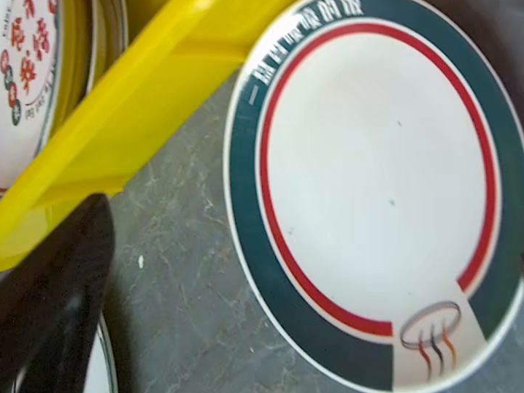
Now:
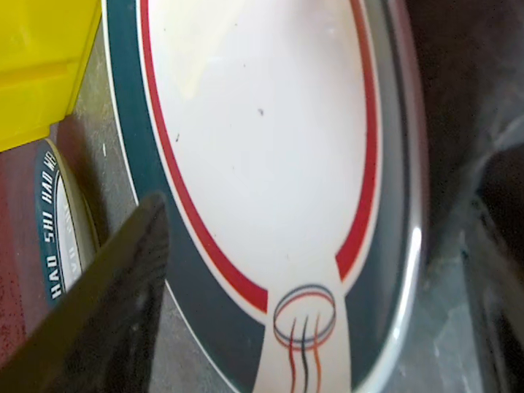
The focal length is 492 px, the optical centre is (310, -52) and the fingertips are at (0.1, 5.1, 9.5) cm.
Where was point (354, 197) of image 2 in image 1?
[474, 240]
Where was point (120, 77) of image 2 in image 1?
[237, 185]
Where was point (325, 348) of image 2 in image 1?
[455, 334]
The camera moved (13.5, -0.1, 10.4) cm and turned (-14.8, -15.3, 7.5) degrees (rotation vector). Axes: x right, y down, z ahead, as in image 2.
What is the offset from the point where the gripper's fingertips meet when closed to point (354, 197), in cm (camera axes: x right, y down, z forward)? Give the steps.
Match in image 1: (474, 240)
Lens distortion: small
With the camera's turn undone = (474, 240) rotated by (14.8, 15.3, -7.5) degrees = (641, 83)
Parallax in x = 641 - 354 = 287 px
Pixels from centre = 641 - 310 = 331 px
Depth = (focal length × move right - pixels from centre × move ahead) / parallax = (492 × 13.5 - 331 × 10.4) / 287 = (6642 - 3442.4) / 287 = 3199.6 / 287 = 11.1 cm
Right of the camera ≈ 1.0 cm
Down from the camera ≈ 5.2 cm
Offset = (right, down, depth) - fingertips = (1.0, 5.2, 11.1) - (0.1, 5.1, 9.5) = (0.9, 0.1, 1.6) cm
Would closing now pinch that exact spot? maybe
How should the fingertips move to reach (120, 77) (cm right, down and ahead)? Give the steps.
Match in image 1: (237, 185)
Lens distortion: small
With the camera's turn undone = (237, 185) rotated by (14.8, 15.3, -7.5) degrees = (391, 42)
Parallax in x = 391 - 120 = 271 px
Pixels from centre = 391 - 310 = 81 px
Depth = (focal length × move right - pixels from centre × move ahead) / parallax = (492 × 13.5 - 81 × 10.4) / 271 = (6642 - 842.4) / 271 = 5799.6 / 271 = 21.4 cm
Right of the camera ≈ -8.3 cm
Down from the camera ≈ 5.2 cm
Offset = (right, down, depth) - fingertips = (-8.3, 5.2, 21.4) - (0.1, 5.1, 9.5) = (-8.4, 0.1, 11.9) cm
Would closing now pinch that exact spot? no
